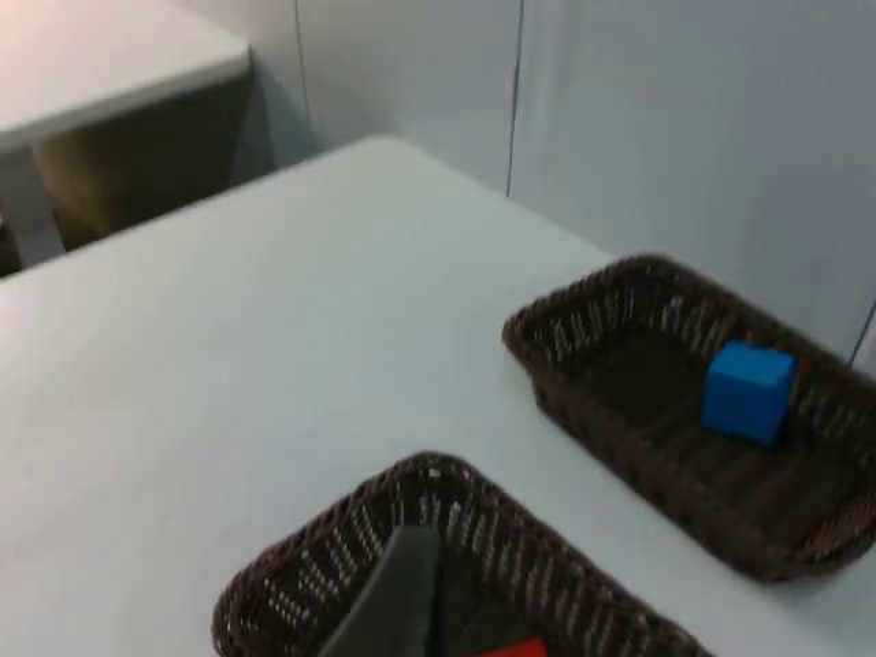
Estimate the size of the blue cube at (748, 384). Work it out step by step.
Physical span ≈ 6.8 cm
Edges: (736, 434), (758, 347)
Apparent span = √((758 − 736)² + (434 − 347)²) = 90 px
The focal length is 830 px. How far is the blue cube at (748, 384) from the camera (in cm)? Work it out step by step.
Depth = focal length × physical span ÷ apparent span = 830 × 6.8 ÷ 90 = 62.7 cm
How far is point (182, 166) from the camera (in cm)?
148.8
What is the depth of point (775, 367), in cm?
62.1
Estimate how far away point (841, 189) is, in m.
0.65
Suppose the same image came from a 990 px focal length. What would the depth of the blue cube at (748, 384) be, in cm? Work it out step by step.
Depth = focal length × physical span ÷ apparent span = 990 × 6.8 ÷ 90 = 74.8 cm
